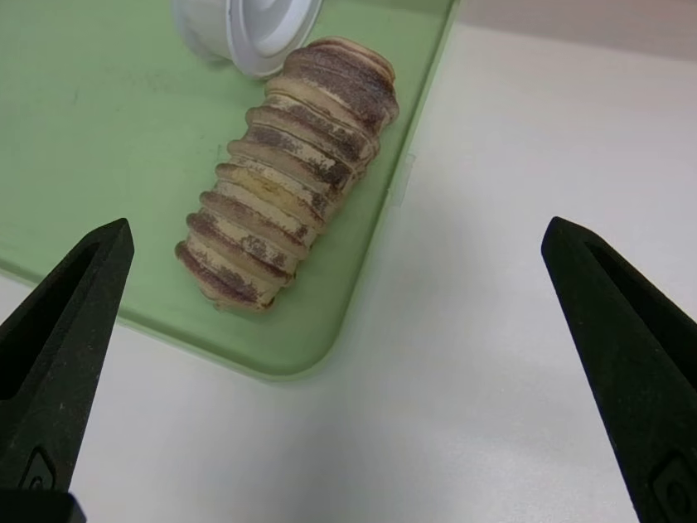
How far does pixel (580,496) sit from pixel (495,194)?
(a) 30.3 centimeters
(b) 61.6 centimeters
(c) 14.9 centimeters
(d) 125.1 centimeters
Answer: (c)
the depth at pixel (490,442)?
(a) 26.4 centimeters
(b) 47.7 centimeters
Answer: (a)
Give the depth of pixel (613,283) relative to the camera.
(a) 9.6 centimeters
(b) 6.8 centimeters
Answer: (a)
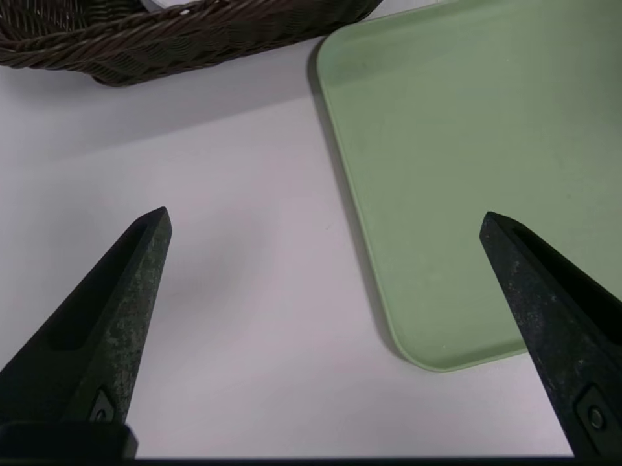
How far does pixel (121,299) sit from pixel (386,402)?
(a) 24.8 centimeters
(b) 35.5 centimeters
Answer: (a)
the depth at pixel (265,159)?
(a) 32.4 centimeters
(b) 108.9 centimeters
(c) 59.4 centimeters
(d) 199.6 centimeters
Answer: (a)
Give the depth of pixel (121,299) relative to the camera.
(a) 4.9 centimeters
(b) 8.3 centimeters
(c) 2.8 centimeters
Answer: (b)
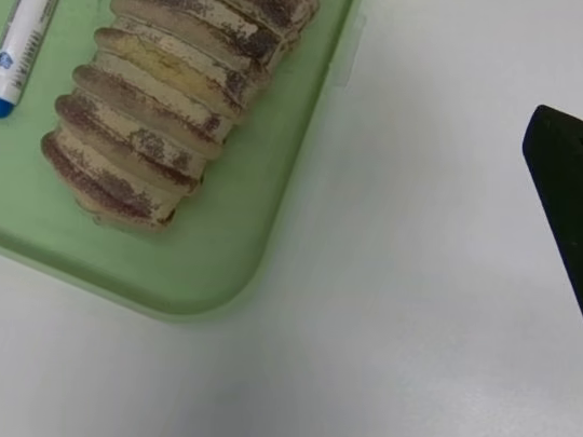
How far does pixel (533,410) sit from pixel (402,154)?
(a) 10.1 centimeters
(b) 19.8 centimeters
(c) 38.5 centimeters
Answer: (a)
the depth at pixel (416,362)?
(a) 26.9 centimeters
(b) 12.5 centimeters
Answer: (a)
Give the depth of pixel (339,378) relative to the camera.
(a) 2.9 centimeters
(b) 6.0 centimeters
(c) 12.8 centimeters
(d) 27.0 centimeters
Answer: (d)
